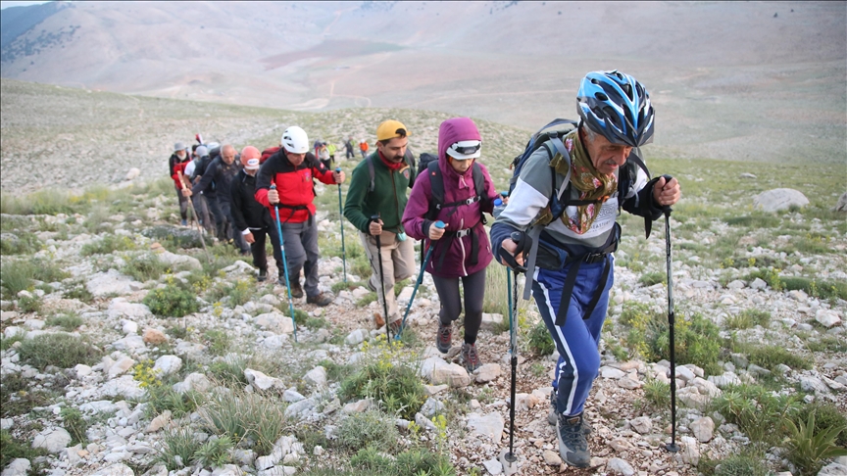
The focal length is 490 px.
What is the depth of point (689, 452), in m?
3.550
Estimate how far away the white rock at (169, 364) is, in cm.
538.3
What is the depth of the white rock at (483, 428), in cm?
409.4
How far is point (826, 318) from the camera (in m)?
5.430
